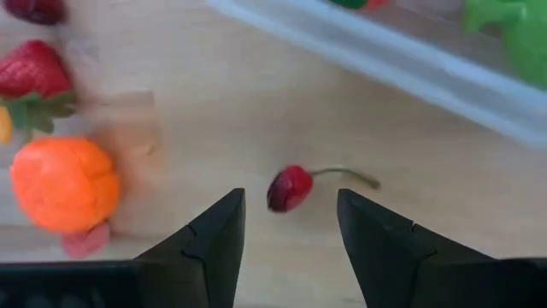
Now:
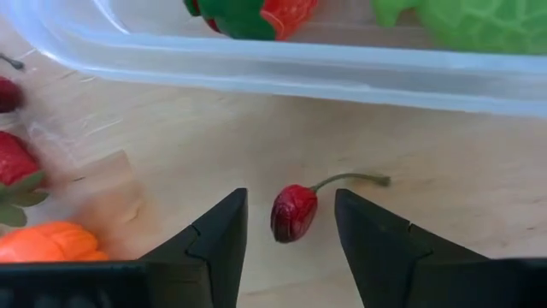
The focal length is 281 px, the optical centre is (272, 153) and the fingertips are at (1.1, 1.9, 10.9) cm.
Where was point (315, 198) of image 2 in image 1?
[311, 183]
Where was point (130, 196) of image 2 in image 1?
[148, 132]
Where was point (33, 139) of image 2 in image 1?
[69, 56]
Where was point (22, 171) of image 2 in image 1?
[56, 87]
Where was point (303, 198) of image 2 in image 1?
[301, 181]
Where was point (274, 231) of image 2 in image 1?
[269, 202]
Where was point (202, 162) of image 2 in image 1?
[219, 123]
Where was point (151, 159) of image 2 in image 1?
[175, 106]
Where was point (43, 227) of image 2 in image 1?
[68, 140]
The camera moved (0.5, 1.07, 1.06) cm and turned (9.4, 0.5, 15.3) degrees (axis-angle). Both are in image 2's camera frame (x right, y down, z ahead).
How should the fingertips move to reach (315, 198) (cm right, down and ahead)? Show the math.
Same point in image 1: (311, 183)
Lens distortion: small
Without the rotation = (311, 183) rotated by (-9.4, -0.5, -15.3) degrees = (323, 219)
Parallax in y = 219 - 198 = 21 px
Pixels from centre = 219 - 153 = 66 px
Depth = (focal length × move down - pixels from centre × move ahead) / parallax = (281 × 1.07 - 66 × 1.06) / 21 = (300.67 - 69.96) / 21 = 230.71 / 21 = 11.0 cm
Right of the camera = (x - centre x) × depth / focal length = (315 - 272) × 11.0 / 281 = 1.7 cm
Down from the camera = (y - centre y) × depth / focal length = (198 - 153) × 11.0 / 281 = 1.8 cm
From the fingertips = (right, down, depth) - fingertips = (1.7, 1.8, 11.0) - (1.1, 1.9, 10.9) = (0.6, -0.1, 0.1) cm
Is that point where the fingertips would close? yes
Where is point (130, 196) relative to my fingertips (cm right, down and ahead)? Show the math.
Same point in image 1: (148, 132)
Lens distortion: small
Without the rotation = (148, 132) rotated by (-9.4, -0.5, -15.3) degrees = (149, 212)
Parallax in x = 149 - 130 = 19 px
Pixels from centre = 149 - 272 = -123 px
Depth = (focal length × move right - pixels from centre × move ahead) / parallax = (281 × 0.5 - (-123) × 1.06) / 19 = (140.5 - (-130.38)) / 19 = 270.88 / 19 = 14.3 cm
Right of the camera = (x - centre x) × depth / focal length = (130 - 272) × 14.3 / 281 = -7.2 cm
Down from the camera = (y - centre y) × depth / focal length = (196 - 153) × 14.3 / 281 = 2.2 cm
From the fingertips = (right, down, depth) - fingertips = (-7.2, 2.2, 14.3) - (1.1, 1.9, 10.9) = (-8.3, 0.3, 3.4) cm
Is that point where the fingertips would close? no
